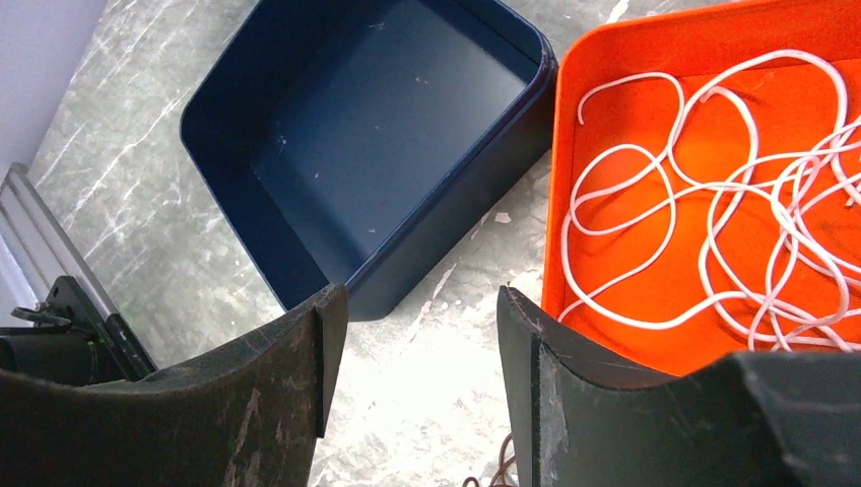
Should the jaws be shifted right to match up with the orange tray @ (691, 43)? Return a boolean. true
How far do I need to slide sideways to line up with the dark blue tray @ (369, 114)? left by 1.6 inches
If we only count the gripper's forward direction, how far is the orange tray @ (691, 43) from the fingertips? 3.9 inches
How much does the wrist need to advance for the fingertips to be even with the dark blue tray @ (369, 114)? 6.8 inches
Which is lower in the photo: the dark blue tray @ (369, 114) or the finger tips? the finger tips
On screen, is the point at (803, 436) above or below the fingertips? below
